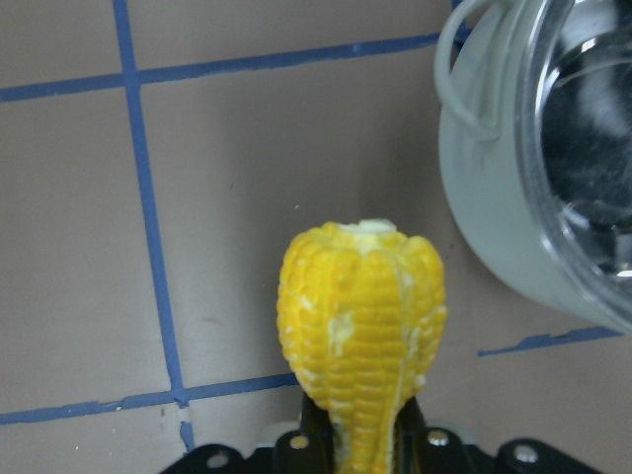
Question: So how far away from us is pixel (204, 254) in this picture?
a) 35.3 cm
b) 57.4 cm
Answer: a) 35.3 cm

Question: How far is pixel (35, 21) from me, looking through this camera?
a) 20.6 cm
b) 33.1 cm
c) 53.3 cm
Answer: b) 33.1 cm

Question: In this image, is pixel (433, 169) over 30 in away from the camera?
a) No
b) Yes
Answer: a) No

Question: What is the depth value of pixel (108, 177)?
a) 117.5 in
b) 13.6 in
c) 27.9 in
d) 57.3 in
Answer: b) 13.6 in

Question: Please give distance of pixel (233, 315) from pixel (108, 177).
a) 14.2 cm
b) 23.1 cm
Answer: a) 14.2 cm

